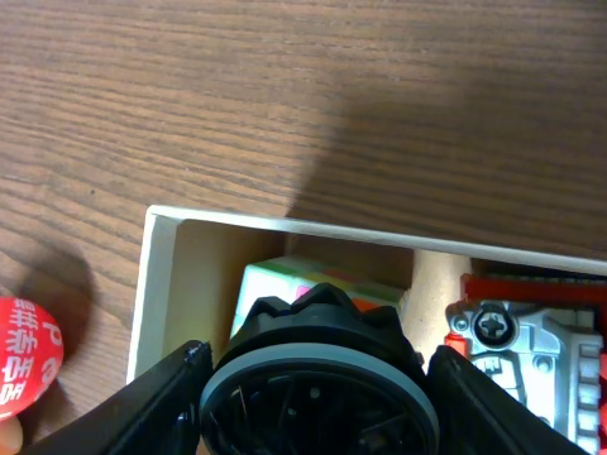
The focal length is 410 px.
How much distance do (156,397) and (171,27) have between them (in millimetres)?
212

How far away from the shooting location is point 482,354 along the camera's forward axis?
122mm

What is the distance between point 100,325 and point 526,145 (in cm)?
23.8

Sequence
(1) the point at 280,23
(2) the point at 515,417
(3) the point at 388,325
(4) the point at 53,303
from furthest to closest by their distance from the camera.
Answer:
(4) the point at 53,303
(1) the point at 280,23
(3) the point at 388,325
(2) the point at 515,417

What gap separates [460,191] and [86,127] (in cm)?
20.8

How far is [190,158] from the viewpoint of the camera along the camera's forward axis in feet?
0.719

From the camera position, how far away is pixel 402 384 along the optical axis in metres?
0.075

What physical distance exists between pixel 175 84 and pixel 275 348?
18.6 centimetres

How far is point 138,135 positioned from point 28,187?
3.29 inches

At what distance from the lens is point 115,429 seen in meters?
0.060

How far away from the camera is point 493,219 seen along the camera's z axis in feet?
0.573

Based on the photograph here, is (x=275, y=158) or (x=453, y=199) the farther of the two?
(x=275, y=158)

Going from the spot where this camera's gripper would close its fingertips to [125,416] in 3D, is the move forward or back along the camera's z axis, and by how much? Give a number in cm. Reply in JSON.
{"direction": "back", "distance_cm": 3.2}

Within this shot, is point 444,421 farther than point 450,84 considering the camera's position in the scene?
No

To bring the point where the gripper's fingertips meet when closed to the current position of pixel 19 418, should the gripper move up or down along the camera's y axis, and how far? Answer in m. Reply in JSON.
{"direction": "down", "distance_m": 0.082}

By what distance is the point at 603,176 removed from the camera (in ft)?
0.533

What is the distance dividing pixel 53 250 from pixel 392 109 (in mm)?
210

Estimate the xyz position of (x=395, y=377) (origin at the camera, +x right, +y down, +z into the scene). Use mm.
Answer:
(17, 28, 75)

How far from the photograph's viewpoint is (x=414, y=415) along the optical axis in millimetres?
76

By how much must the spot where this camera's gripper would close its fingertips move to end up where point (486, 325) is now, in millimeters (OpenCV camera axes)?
(53, -5, 28)

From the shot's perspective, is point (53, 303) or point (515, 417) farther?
point (53, 303)

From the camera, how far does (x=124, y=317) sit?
0.760 feet

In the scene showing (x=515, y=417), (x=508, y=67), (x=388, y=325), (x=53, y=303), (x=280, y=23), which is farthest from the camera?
(x=53, y=303)

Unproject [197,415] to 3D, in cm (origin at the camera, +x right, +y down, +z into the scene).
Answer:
(-1.9, 3.4, 7.5)

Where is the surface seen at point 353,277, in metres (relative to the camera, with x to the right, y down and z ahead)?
(0.022, 0.022, 0.181)

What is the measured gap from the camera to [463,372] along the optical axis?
0.245 feet

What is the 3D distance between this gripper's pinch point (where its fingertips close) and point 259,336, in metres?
0.021
